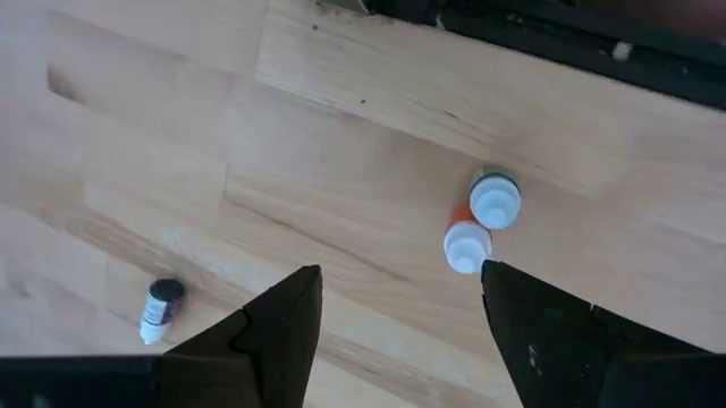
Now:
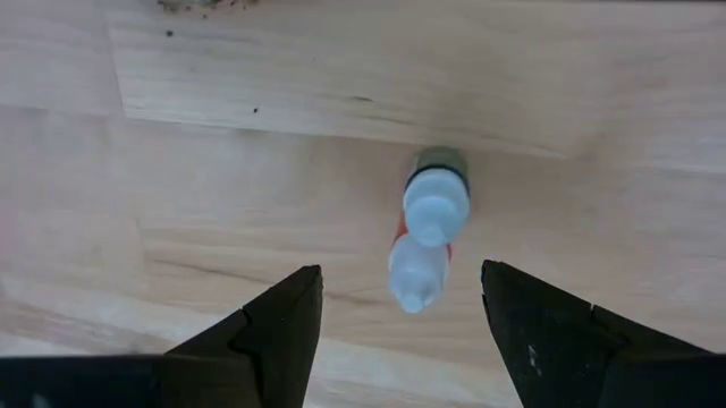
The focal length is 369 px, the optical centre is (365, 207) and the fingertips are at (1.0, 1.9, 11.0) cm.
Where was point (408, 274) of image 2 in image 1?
[468, 244]
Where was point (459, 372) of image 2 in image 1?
[459, 356]
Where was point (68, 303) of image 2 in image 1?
[138, 220]
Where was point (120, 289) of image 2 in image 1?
[189, 219]
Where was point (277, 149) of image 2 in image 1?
[366, 135]
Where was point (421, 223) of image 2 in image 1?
[487, 210]
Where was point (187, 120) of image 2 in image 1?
[303, 95]
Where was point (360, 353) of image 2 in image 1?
[382, 322]
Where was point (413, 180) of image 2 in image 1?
[482, 180]
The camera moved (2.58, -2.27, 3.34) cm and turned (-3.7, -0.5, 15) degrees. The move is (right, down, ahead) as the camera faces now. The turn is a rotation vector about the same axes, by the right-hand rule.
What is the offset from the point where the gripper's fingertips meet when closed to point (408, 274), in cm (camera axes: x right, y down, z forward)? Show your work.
Match in image 1: (468, 244)
Lens distortion: small
With the camera's turn undone = (468, 244) rotated by (3.7, 0.5, -15) degrees = (474, 192)
Disparity in y = 192 - 274 = -82 px
Pixels from centre = 192 - 207 = -15 px
Depth = (focal length × move down - pixels from centre × move ahead) / disparity = (369 × (-2.27) - (-15) × 3.34) / (-82) = (-837.63 - (-50.1)) / (-82) = -787.53 / (-82) = 9.6 cm
Right of the camera = (x - centre x) × depth / focal length = (408 - 365) × 9.6 / 369 = 1.1 cm
Down from the camera = (y - centre y) × depth / focal length = (274 - 207) × 9.6 / 369 = 1.7 cm
From the fingertips = (right, down, depth) - fingertips = (1.1, 1.7, 9.6) - (1.0, 1.9, 11.0) = (0.1, -0.2, -1.4) cm
Between the fingers? yes
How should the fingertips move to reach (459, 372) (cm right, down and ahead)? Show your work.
Match in image 1: (459, 356)
Lens distortion: small
With the camera's turn undone = (459, 356) rotated by (3.7, 0.5, -15) degrees = (492, 301)
Disparity in y = 301 - 372 = -71 px
Pixels from centre = 301 - 207 = 94 px
Depth = (focal length × move down - pixels from centre × move ahead) / disparity = (369 × (-2.27) - 94 × 3.34) / (-71) = (-837.63 - 313.96) / (-71) = -1151.59 / (-71) = 16.2 cm
Right of the camera = (x - centre x) × depth / focal length = (459 - 365) × 16.2 / 369 = 4.1 cm
Down from the camera = (y - centre y) × depth / focal length = (372 - 207) × 16.2 / 369 = 7.2 cm
From the fingertips = (right, down, depth) - fingertips = (4.1, 7.2, 16.2) - (1.0, 1.9, 11.0) = (3.1, 5.3, 5.2) cm
Between the fingers? no
